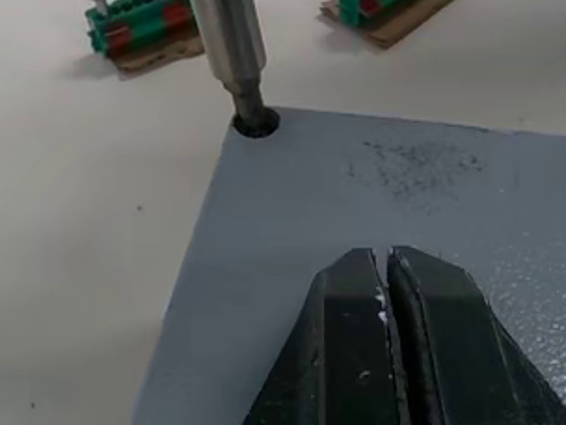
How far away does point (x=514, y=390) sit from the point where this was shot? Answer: 70 mm
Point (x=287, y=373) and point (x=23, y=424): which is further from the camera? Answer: Point (x=23, y=424)
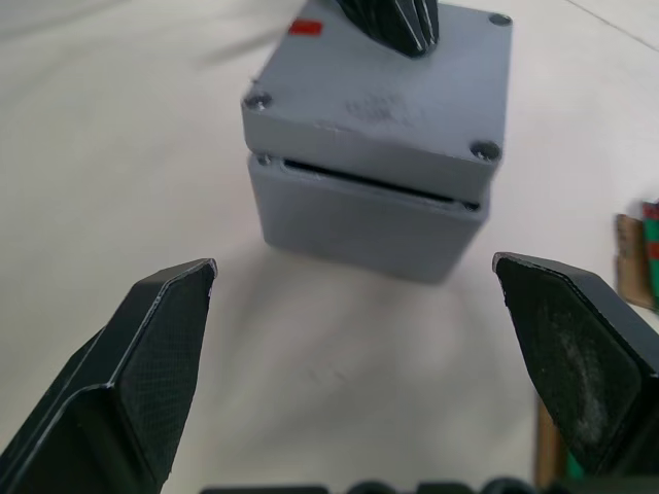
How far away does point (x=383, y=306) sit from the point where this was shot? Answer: 145 mm
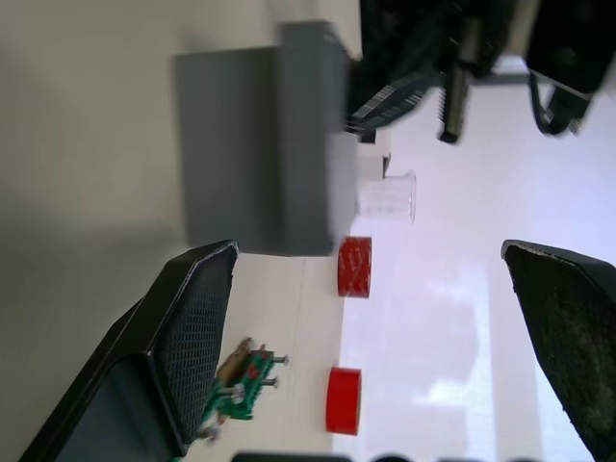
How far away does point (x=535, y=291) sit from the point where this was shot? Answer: 84 mm
